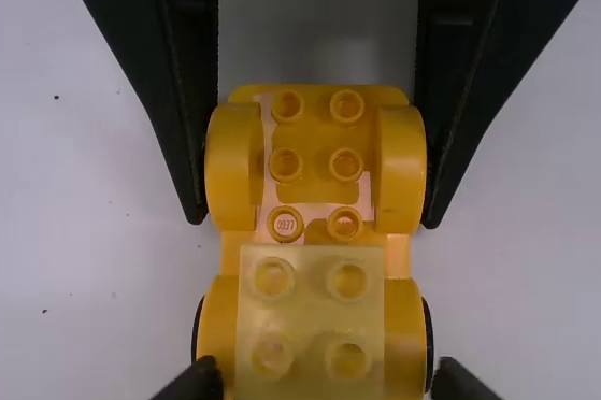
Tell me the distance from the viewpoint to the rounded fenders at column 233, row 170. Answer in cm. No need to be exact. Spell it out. Ten centimetres
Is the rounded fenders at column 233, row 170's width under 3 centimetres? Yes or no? Yes
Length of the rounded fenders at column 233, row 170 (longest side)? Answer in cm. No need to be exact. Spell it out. Three centimetres
